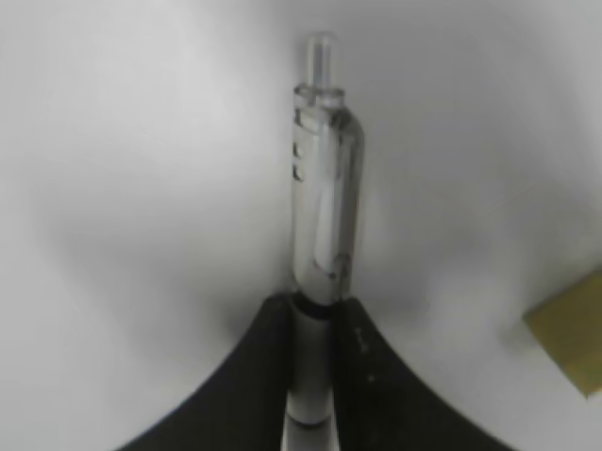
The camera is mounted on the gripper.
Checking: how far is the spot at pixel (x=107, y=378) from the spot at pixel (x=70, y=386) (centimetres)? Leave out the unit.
1.1
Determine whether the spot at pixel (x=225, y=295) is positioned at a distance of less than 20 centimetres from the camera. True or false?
true
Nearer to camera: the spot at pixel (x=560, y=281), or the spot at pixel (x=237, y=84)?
spot at pixel (x=237, y=84)
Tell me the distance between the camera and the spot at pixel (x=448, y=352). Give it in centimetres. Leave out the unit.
13.1
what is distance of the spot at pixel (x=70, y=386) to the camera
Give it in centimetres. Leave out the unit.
13.4
